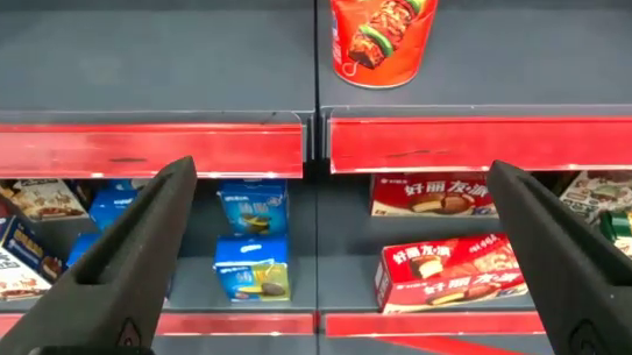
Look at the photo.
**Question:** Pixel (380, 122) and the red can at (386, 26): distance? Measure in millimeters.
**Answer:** about 69 mm

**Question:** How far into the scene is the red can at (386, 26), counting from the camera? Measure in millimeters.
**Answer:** about 270 mm

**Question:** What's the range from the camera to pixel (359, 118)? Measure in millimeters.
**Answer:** about 298 mm

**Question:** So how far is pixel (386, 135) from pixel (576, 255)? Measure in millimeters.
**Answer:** about 218 mm

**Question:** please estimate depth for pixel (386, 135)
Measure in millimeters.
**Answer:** about 295 mm

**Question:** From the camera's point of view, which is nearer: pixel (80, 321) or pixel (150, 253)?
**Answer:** pixel (80, 321)

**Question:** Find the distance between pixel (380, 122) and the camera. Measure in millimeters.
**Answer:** about 290 mm

